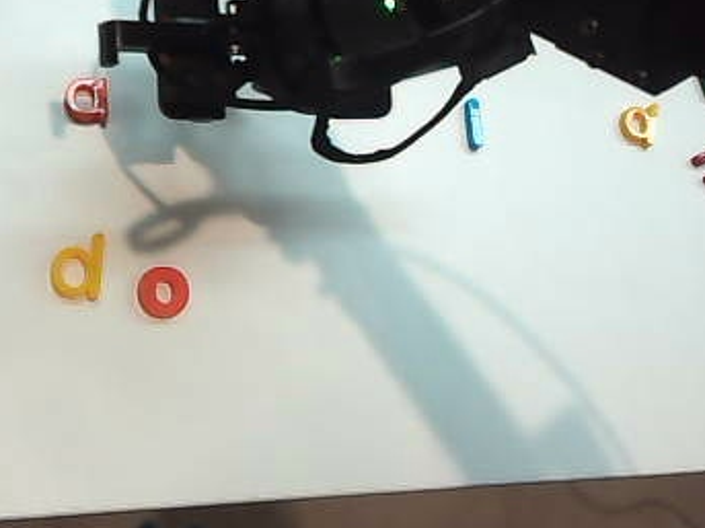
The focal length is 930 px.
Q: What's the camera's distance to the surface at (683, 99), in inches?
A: 25.1
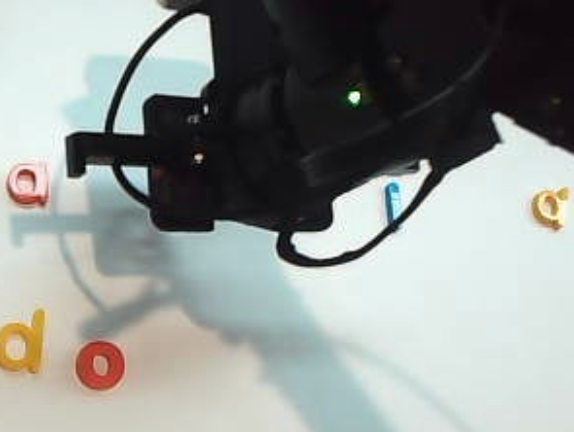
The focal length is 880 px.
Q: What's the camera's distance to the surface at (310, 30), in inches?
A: 11.0
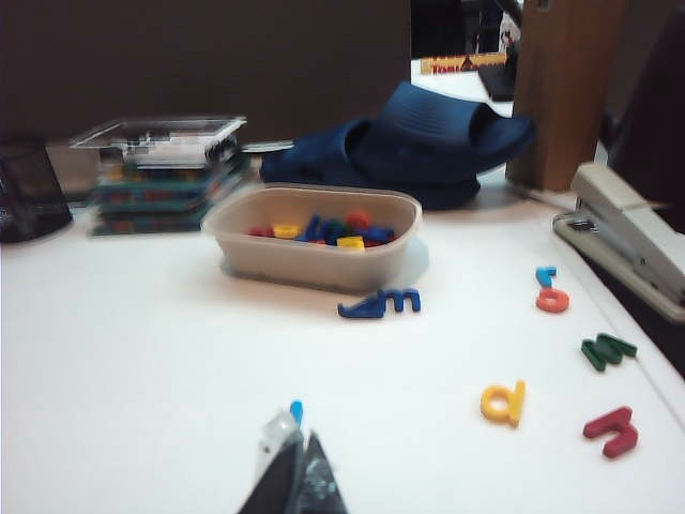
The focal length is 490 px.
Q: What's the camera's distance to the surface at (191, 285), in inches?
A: 17.0
